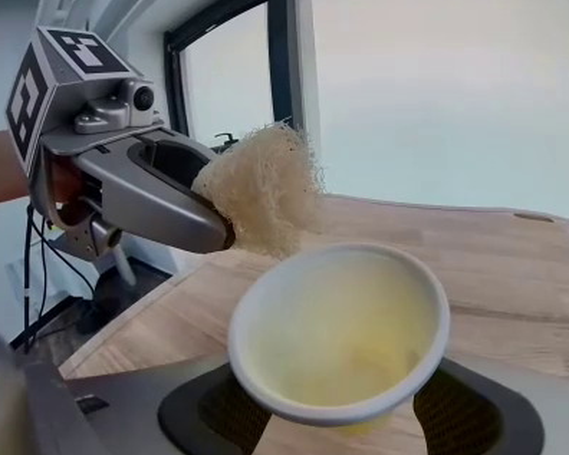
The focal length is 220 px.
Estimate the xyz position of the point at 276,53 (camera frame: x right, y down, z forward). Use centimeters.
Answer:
(-7.4, -71.8, 79.3)

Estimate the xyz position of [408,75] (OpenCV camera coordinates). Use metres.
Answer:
(0.424, -0.589, 0.628)

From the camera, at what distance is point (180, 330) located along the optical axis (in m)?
0.25

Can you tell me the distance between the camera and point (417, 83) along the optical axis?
62.3 centimetres

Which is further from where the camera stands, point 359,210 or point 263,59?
point 263,59

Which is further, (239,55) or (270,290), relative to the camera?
(239,55)

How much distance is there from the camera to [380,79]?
0.69 metres

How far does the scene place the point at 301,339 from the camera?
78 mm

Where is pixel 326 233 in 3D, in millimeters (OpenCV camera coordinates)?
(83, 11, 427)

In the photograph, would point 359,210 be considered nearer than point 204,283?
No

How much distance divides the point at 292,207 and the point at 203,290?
27.3 cm

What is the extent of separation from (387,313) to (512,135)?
95.1cm

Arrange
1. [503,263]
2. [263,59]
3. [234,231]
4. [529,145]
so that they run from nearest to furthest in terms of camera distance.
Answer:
[234,231] < [503,263] < [529,145] < [263,59]

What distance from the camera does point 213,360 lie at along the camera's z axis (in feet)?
0.23

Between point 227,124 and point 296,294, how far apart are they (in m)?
1.30

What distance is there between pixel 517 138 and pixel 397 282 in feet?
3.12

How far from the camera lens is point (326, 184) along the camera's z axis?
1009mm

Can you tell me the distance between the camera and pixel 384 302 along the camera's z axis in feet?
0.24

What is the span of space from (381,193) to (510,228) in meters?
0.60

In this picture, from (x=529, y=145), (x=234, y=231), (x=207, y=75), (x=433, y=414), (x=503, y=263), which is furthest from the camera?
(x=207, y=75)

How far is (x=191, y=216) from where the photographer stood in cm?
11.1

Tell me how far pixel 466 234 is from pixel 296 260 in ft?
1.32

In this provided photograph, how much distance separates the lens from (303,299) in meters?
0.09
